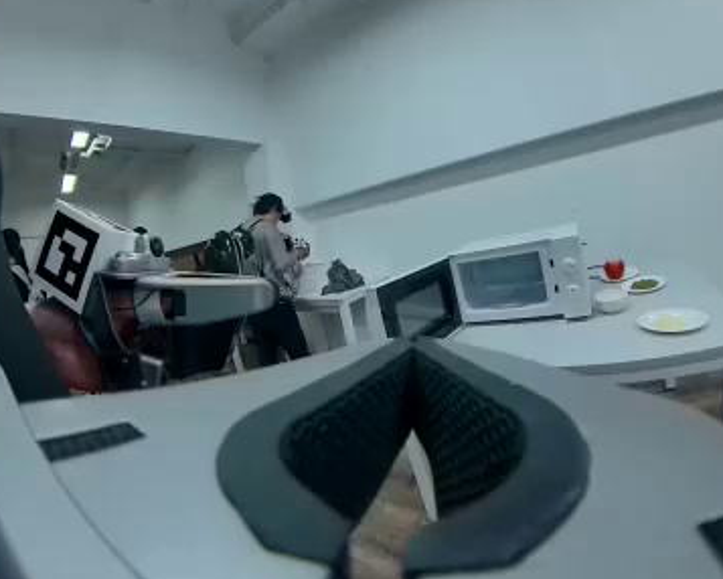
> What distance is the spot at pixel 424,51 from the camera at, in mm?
about 1666 mm
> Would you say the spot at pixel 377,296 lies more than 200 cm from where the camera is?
no
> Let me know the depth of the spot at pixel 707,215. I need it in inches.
about 42.2 in
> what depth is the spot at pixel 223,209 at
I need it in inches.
about 143.4 in
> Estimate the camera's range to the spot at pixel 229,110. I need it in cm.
about 236.9 cm
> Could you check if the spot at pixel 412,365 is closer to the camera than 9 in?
yes
